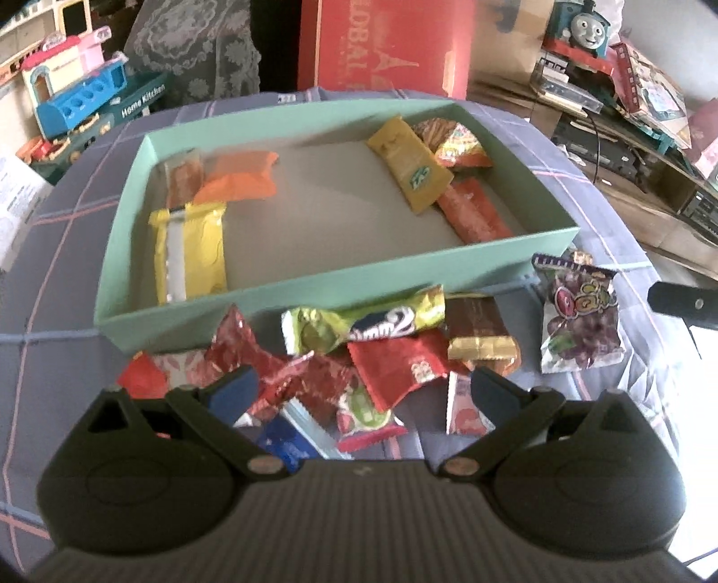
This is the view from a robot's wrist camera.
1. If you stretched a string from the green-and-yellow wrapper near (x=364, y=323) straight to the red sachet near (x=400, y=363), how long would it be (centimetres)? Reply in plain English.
3.5 cm
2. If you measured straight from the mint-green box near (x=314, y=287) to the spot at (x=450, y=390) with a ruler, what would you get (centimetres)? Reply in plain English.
Just about 10.8 cm.
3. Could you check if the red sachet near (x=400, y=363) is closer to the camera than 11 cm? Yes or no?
no
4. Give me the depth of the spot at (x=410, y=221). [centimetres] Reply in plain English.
30.3 cm.
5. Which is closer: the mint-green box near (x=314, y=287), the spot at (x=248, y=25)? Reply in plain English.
Should be the mint-green box near (x=314, y=287).
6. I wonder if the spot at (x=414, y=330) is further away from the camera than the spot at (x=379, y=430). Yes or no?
yes
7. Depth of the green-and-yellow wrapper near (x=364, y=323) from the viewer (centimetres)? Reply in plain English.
Close to 21.4 cm.
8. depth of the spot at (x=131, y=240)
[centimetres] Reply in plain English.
Its depth is about 23.1 cm.
